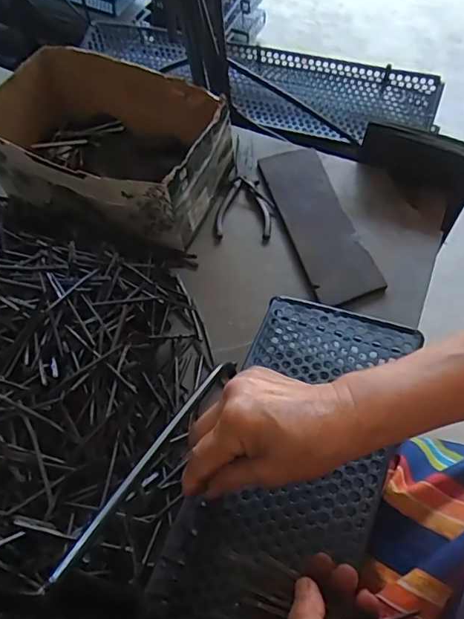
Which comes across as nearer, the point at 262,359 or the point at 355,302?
the point at 262,359

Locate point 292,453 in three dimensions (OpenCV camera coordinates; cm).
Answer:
(3.7, 8.8, 29.8)

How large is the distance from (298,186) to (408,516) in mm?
436

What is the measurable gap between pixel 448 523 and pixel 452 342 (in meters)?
0.20

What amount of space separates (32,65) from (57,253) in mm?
324

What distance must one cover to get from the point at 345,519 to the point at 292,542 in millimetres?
55

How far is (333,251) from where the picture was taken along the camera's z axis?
2.029 ft

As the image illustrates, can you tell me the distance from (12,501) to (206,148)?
0.42m

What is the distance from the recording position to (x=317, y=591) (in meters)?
0.30

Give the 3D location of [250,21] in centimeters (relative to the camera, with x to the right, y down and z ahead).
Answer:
(6.7, -103.9, 190.0)

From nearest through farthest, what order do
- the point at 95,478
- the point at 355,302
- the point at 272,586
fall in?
the point at 272,586, the point at 95,478, the point at 355,302

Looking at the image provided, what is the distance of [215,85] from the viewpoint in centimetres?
69.9

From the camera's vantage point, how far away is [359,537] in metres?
0.45

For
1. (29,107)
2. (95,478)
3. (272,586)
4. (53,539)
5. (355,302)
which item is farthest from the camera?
(29,107)

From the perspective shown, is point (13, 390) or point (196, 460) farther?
point (13, 390)

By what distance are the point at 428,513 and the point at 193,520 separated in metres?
0.23

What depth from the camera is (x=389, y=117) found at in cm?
84.1

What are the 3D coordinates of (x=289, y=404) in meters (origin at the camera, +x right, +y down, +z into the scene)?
(0.036, 0.060, 0.310)

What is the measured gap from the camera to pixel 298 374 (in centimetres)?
44.7

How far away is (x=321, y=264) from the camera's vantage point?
604 mm

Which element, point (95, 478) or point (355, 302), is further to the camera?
point (355, 302)

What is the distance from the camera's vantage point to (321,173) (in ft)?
2.31

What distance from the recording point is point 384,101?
84.4 cm
